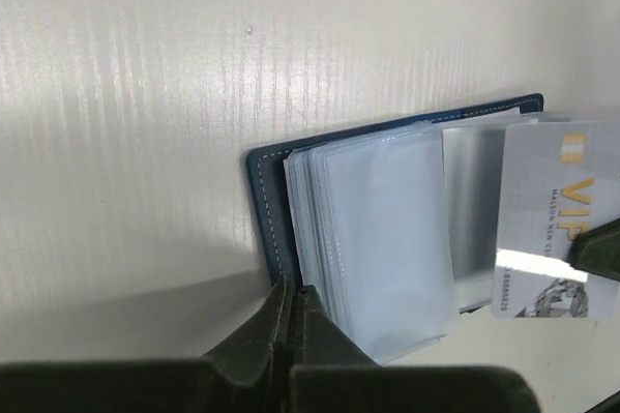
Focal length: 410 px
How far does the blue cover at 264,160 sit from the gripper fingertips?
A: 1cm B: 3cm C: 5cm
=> C
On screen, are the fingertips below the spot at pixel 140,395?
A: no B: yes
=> A
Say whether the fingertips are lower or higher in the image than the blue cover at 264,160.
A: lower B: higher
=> A
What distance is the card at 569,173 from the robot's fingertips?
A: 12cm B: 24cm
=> A
